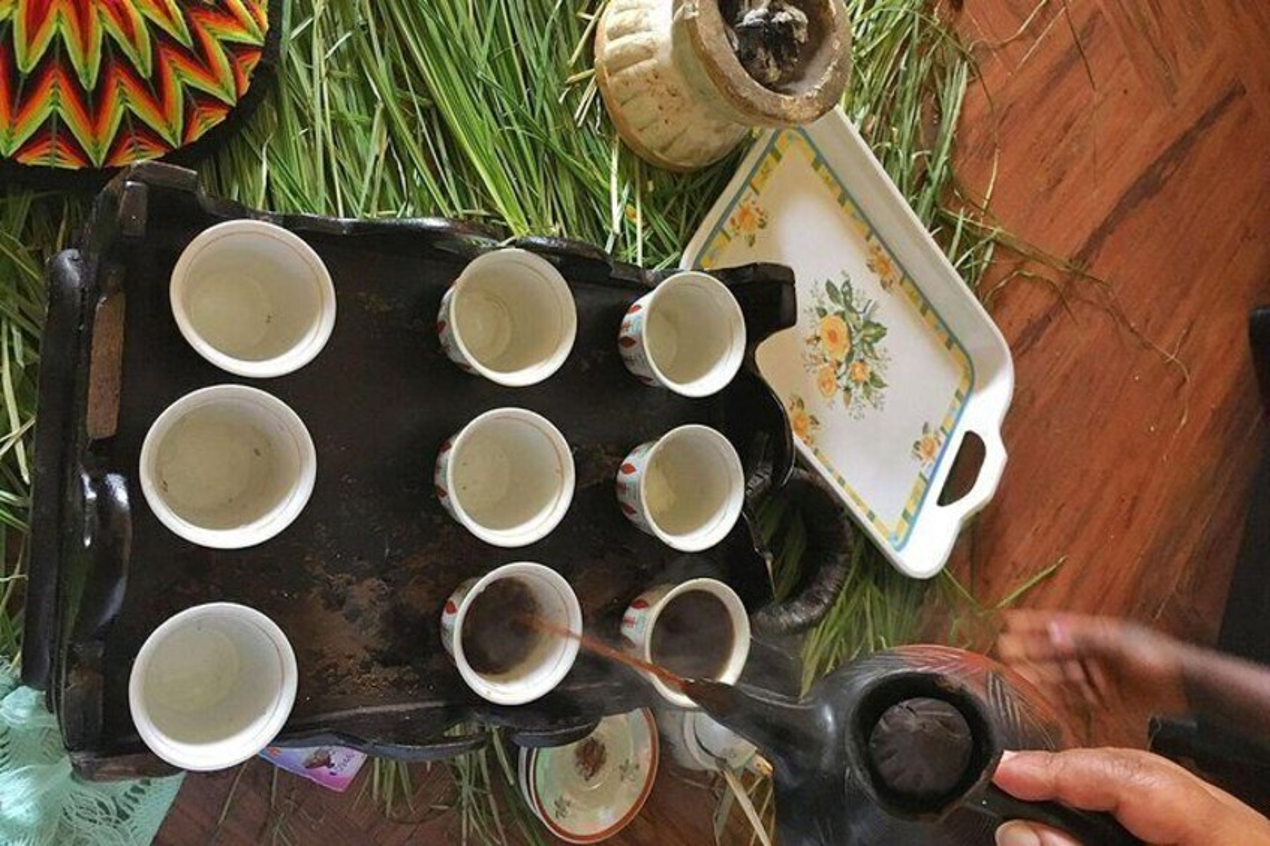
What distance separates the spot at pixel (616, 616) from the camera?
~85.0 cm.
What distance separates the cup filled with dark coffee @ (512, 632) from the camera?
~81.2 cm.
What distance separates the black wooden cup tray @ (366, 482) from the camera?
~78.8 cm.
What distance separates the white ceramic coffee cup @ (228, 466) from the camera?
~76.4 cm.
